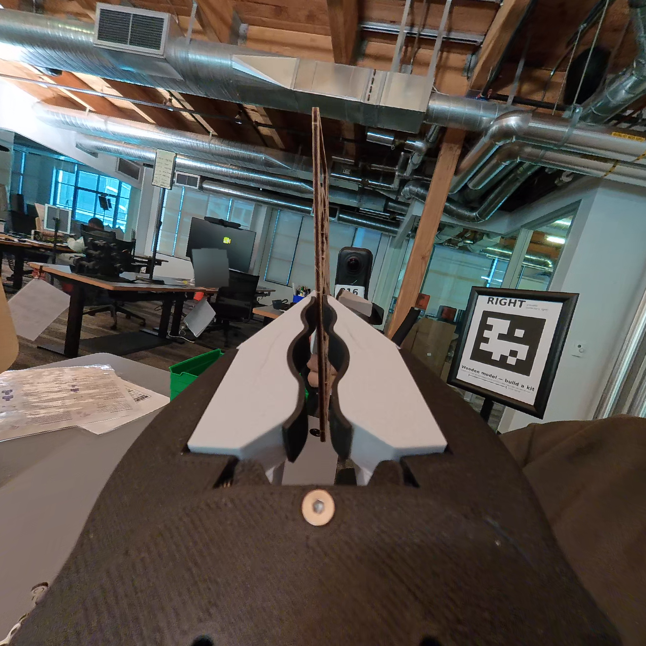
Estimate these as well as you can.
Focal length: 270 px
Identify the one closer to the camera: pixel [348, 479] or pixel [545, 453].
Pixel [545, 453].
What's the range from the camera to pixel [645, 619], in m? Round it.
Approx. 0.2 metres.
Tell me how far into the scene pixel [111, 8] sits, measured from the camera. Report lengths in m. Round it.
Approx. 2.3 metres.
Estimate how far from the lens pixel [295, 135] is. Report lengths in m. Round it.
Approx. 4.5 metres.
